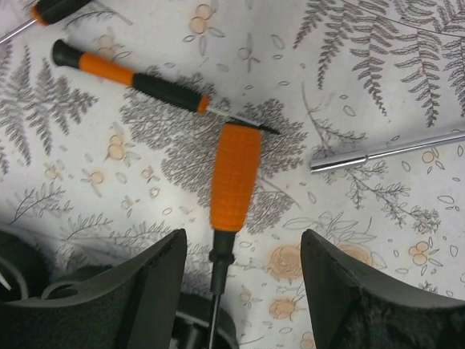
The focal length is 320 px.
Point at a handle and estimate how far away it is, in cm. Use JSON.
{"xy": [169, 92], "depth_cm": 18.6}
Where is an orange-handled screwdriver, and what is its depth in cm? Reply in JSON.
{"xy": [236, 164], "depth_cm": 17.9}
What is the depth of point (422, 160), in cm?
19.8
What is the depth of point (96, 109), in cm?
20.3
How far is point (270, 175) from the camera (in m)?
0.208
